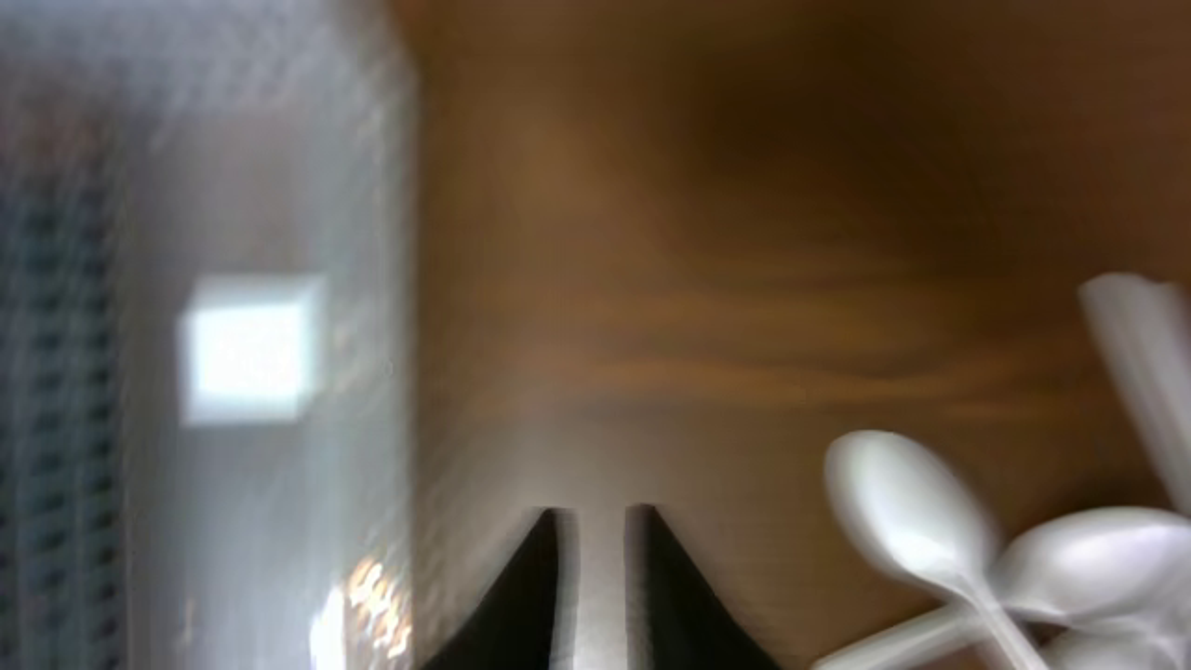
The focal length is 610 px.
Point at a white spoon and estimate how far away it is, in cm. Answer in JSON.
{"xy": [907, 510], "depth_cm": 23.6}
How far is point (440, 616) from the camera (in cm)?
24.5
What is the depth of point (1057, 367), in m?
0.24
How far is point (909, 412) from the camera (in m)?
0.24
